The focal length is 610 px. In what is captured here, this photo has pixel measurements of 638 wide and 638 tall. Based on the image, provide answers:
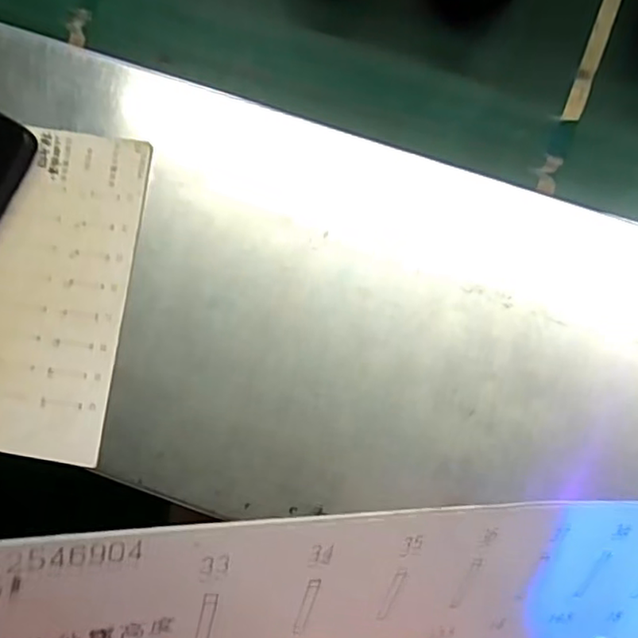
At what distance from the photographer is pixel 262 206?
37.6cm

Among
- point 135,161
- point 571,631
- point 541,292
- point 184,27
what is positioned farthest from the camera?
point 184,27

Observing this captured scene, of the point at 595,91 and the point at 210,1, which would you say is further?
the point at 210,1

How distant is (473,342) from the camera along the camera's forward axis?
34.1 centimetres

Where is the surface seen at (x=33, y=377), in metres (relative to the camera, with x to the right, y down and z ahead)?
(-0.168, 0.039, 0.373)

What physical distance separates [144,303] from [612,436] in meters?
0.279

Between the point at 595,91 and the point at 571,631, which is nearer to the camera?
the point at 571,631

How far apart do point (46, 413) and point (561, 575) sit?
0.322 metres

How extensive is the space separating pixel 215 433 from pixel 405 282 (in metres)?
0.140

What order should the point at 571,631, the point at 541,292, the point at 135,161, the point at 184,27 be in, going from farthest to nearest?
the point at 184,27, the point at 135,161, the point at 541,292, the point at 571,631

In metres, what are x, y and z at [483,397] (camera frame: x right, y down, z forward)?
(0.093, 0.047, 0.334)

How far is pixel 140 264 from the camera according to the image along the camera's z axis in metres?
0.380

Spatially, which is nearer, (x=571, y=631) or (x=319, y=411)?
(x=571, y=631)

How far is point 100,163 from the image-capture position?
394 millimetres

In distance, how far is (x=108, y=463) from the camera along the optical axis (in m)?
0.354

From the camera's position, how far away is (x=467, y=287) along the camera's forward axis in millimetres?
347

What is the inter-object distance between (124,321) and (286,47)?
20.1 cm

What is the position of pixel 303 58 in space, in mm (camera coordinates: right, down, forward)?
(-8, -156, 423)

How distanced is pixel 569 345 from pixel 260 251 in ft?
0.602

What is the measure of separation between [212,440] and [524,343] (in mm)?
187

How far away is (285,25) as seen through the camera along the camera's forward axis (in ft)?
1.413

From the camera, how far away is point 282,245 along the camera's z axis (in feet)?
1.207

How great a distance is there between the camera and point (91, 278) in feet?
1.250
